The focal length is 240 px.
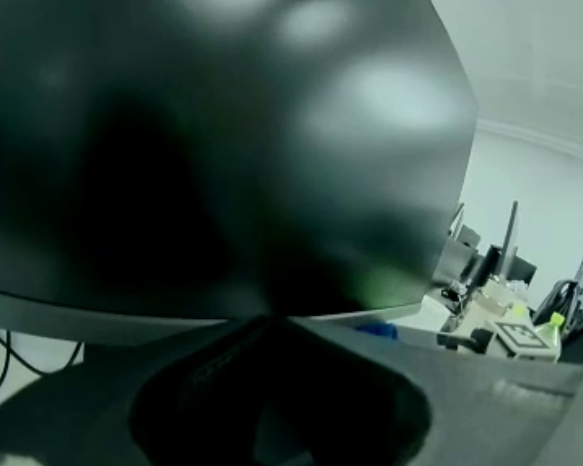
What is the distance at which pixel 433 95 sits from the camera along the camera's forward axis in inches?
8.05

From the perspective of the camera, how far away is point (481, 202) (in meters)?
3.035

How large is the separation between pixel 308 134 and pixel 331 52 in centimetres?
5.3

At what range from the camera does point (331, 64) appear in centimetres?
12.5

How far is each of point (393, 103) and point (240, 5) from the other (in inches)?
5.38

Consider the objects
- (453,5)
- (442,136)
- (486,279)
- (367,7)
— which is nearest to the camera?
(367,7)

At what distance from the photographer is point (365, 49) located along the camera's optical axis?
0.446 feet

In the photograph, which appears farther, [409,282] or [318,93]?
[409,282]

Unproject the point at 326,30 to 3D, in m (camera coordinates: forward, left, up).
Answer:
(0.114, -0.023, 0.116)

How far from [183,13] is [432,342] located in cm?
31.6

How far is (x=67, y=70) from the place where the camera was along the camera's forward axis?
5.7 centimetres

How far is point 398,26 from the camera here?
0.146 meters

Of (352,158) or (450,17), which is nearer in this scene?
(352,158)

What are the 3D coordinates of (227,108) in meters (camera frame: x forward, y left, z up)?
(0.102, 0.029, 0.058)

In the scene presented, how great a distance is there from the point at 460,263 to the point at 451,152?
3.930 ft

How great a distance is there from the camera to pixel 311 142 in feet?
0.456

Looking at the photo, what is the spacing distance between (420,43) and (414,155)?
104mm

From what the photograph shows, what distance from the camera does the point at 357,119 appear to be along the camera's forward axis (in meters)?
0.154

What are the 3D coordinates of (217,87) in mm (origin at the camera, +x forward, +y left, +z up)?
(95, 33, 65)

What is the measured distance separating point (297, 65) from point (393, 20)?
108 millimetres

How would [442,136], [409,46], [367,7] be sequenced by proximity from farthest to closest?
[442,136]
[409,46]
[367,7]

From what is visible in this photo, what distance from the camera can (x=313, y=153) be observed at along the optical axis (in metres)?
0.143

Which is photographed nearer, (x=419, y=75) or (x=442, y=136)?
(x=419, y=75)
